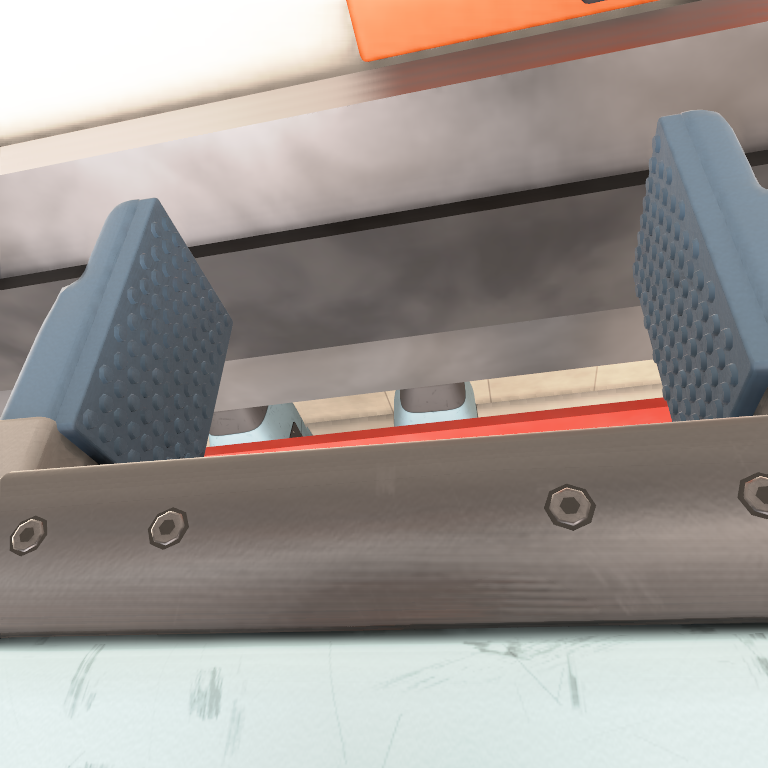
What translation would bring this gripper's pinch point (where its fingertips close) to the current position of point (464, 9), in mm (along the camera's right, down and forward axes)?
(16, -67, 35)

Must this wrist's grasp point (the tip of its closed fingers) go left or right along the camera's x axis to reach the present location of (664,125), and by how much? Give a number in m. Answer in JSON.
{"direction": "right", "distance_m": 0.041}

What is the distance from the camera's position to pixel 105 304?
0.346ft

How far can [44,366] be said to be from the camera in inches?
3.88

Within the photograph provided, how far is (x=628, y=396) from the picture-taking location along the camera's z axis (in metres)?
1.93

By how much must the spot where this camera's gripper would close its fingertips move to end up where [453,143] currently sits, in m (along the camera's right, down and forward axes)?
(0.016, -0.041, 0.058)

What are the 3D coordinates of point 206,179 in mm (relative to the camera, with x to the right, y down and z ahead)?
(-55, -64, 196)

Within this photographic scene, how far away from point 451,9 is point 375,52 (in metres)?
0.02

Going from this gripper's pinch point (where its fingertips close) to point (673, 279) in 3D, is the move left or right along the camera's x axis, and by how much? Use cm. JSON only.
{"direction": "right", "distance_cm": 4.2}

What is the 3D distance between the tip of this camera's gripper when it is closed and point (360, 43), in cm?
7.6

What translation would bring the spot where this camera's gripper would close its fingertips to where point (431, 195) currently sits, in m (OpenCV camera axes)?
(0.011, -0.031, 0.074)

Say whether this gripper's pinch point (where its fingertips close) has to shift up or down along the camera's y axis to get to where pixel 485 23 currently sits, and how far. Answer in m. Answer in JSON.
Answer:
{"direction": "up", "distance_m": 0.065}

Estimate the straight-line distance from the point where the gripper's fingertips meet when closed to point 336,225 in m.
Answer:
0.09

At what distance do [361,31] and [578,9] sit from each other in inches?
2.22

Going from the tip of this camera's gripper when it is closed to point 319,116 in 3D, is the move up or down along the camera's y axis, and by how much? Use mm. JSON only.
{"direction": "up", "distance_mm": 46}

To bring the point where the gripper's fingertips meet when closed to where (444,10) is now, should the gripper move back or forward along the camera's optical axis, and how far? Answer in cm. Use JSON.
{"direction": "forward", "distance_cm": 3.5}

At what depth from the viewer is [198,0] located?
171mm

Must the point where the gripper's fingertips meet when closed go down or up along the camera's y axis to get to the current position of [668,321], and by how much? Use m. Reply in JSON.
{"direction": "down", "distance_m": 0.019}

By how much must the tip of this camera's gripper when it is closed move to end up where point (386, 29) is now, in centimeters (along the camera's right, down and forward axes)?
(-0.4, -6.4, 3.9)
